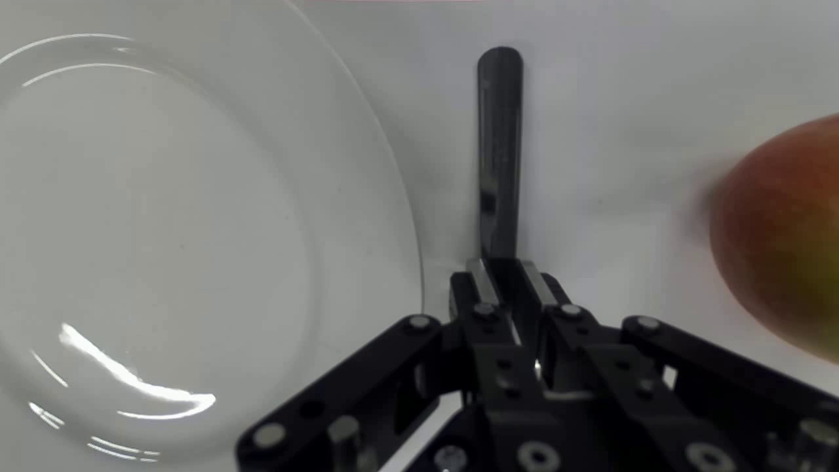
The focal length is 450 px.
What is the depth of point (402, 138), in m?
0.170
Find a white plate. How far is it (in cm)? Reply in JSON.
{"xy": [196, 216], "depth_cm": 18.4}
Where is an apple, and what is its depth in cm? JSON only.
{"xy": [787, 236], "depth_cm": 10.9}
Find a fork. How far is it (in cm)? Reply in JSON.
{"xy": [499, 151], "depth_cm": 16.4}
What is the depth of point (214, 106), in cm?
17.3
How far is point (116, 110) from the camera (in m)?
0.180
